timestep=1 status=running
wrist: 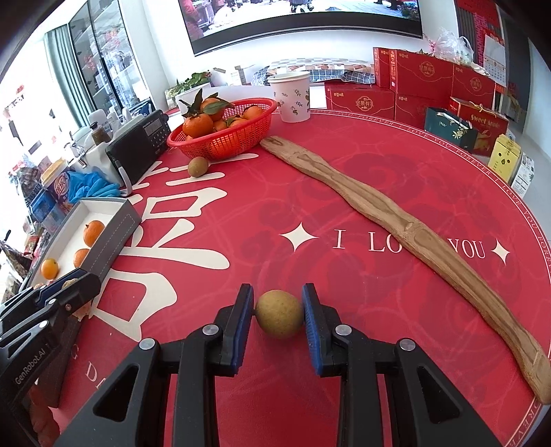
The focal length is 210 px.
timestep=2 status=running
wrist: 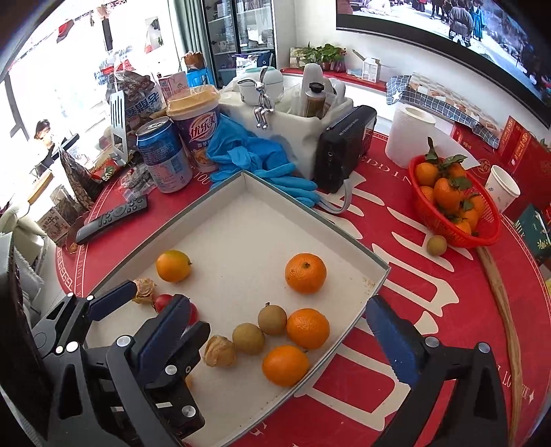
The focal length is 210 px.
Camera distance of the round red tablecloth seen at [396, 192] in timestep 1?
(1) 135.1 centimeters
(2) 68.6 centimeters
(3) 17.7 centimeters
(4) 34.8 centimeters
3
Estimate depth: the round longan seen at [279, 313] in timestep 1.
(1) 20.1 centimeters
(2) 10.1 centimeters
2
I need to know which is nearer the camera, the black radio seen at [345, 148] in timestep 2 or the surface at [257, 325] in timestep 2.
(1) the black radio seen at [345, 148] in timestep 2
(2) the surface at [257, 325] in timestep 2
2
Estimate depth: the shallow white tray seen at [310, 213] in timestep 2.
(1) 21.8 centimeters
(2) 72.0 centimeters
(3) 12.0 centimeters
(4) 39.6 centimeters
1
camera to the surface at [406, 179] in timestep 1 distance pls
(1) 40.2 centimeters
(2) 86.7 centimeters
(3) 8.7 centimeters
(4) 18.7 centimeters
4
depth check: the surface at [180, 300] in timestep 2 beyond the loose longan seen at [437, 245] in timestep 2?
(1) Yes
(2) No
2
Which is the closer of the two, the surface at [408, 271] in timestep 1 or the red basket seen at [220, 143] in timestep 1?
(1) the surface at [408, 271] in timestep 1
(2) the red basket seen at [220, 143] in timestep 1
1
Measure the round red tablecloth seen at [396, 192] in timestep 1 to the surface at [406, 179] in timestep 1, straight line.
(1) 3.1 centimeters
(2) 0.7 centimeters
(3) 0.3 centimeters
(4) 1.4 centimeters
1
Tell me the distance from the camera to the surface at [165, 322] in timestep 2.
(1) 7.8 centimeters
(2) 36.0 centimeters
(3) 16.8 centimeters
1
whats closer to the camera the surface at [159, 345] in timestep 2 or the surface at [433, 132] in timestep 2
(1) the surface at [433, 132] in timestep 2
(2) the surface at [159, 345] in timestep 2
2
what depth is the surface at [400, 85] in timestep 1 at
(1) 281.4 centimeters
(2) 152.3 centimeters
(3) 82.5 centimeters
3
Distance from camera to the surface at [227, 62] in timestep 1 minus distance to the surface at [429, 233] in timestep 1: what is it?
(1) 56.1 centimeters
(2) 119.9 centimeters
2
